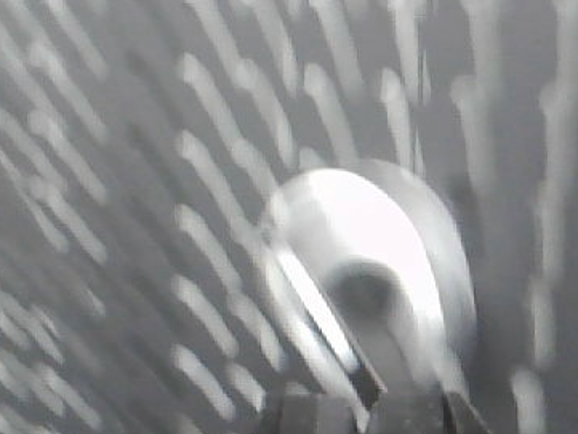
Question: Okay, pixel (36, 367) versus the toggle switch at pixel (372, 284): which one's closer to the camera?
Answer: toggle switch at pixel (372, 284)

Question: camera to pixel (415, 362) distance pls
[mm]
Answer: 172

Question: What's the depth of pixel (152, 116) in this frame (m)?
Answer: 0.194

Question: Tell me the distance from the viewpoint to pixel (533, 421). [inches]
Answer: 6.6

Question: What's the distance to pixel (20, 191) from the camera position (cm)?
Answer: 22.0

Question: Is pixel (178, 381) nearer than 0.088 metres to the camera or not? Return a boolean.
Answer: false

